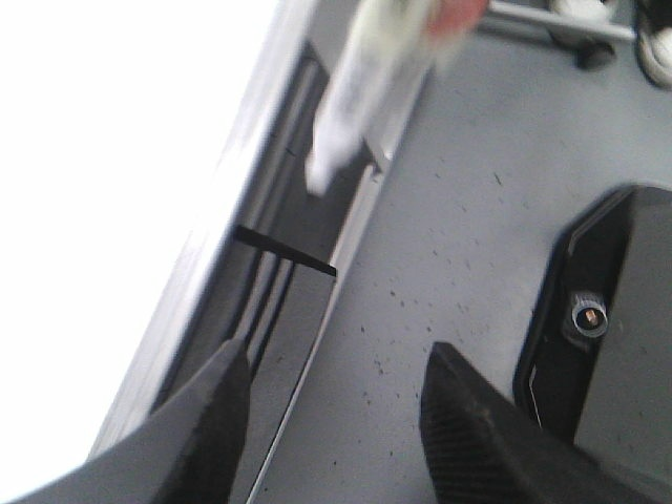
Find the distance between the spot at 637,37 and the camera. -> about 103.5 centimetres
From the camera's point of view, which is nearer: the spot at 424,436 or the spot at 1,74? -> the spot at 424,436
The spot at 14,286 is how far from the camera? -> about 23.7 centimetres
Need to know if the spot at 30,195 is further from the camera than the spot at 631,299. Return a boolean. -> false
